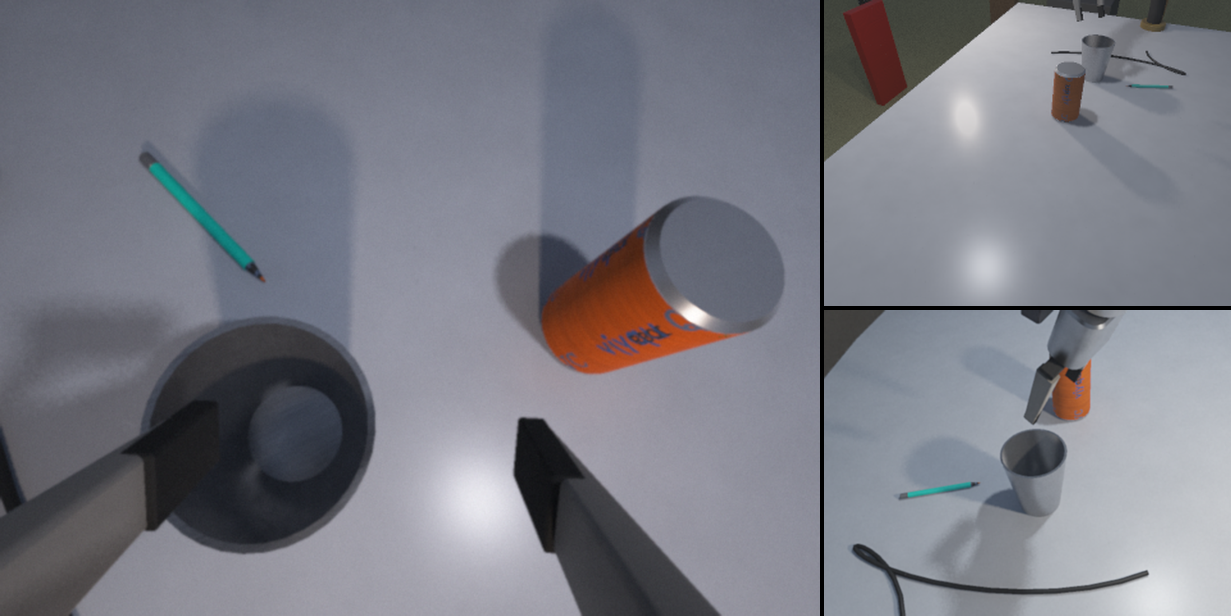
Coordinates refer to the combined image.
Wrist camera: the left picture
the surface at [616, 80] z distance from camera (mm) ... 378
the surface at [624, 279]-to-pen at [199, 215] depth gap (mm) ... 82
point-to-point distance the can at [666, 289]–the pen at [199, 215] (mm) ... 272
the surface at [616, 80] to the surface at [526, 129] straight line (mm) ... 103
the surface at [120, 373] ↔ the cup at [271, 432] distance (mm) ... 98
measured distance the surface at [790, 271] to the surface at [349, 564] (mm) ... 383
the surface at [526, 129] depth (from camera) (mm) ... 351
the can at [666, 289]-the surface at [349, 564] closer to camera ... can at [666, 289]
